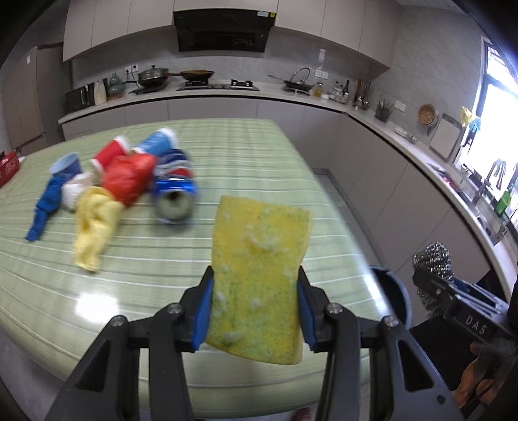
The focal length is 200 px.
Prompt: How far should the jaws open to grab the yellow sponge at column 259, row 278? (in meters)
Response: ~0.046 meters

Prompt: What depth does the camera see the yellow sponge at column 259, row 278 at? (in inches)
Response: ~4.1 inches

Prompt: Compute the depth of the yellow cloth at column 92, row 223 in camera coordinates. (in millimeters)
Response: ~186 millimeters

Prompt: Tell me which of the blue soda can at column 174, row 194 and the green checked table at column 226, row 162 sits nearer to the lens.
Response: the blue soda can

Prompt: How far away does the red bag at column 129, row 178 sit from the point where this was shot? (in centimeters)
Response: ~24.4 centimeters

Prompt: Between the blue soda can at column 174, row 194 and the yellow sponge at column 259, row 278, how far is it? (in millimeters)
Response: ~158 millimeters

